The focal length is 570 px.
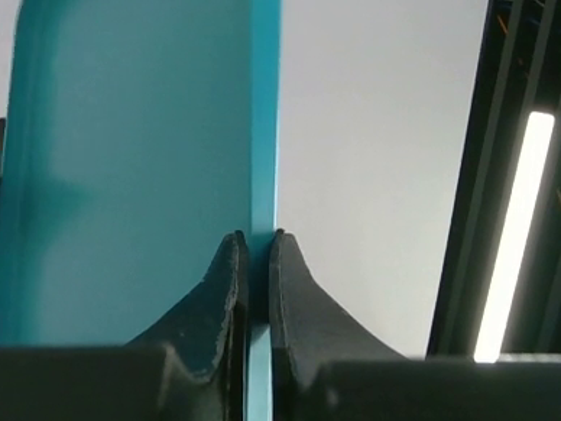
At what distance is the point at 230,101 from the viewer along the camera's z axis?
171 millimetres

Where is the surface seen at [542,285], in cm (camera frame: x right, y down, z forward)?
(118.4, 33.7, 260.4)

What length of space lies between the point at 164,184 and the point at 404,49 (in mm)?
724

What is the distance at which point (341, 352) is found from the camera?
78 mm

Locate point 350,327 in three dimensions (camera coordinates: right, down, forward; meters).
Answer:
(0.011, 0.018, 0.088)

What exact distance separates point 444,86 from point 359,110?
166 millimetres

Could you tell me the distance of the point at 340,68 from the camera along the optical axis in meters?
0.80

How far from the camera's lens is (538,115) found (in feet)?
8.03

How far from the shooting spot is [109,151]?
0.23 metres

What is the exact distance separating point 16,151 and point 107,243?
107 millimetres

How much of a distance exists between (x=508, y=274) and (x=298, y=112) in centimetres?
218.2

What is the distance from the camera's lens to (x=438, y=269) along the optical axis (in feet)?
3.37

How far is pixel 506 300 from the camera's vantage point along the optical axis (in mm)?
2691

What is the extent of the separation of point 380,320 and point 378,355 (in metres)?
0.95

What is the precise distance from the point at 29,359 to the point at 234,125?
13.9cm

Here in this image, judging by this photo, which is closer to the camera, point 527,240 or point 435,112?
point 435,112

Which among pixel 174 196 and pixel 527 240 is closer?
pixel 174 196

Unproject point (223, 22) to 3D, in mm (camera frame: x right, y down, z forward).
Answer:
(-18, -59, 176)

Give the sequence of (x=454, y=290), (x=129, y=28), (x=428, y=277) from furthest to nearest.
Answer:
(x=454, y=290)
(x=428, y=277)
(x=129, y=28)

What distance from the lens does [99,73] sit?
23.7 cm

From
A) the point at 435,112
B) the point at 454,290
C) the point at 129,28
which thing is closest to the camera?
the point at 129,28

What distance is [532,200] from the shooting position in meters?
2.51
